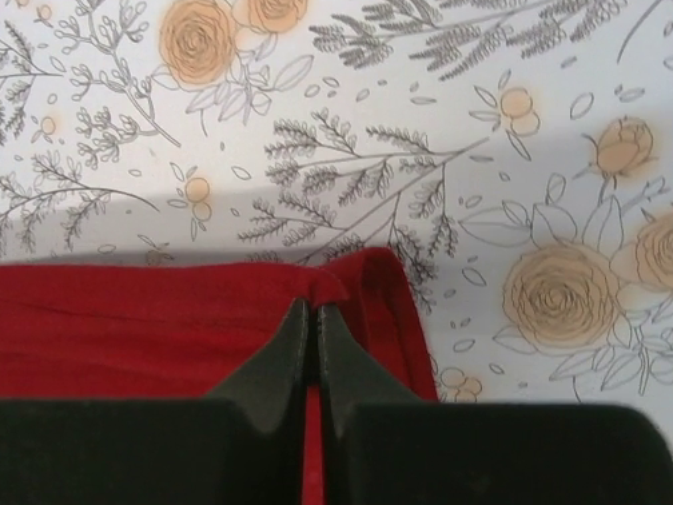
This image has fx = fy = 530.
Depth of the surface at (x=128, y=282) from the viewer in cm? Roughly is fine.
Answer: 24 cm
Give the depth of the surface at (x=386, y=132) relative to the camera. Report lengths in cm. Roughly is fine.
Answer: 20 cm
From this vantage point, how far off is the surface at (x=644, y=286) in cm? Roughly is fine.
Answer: 18 cm
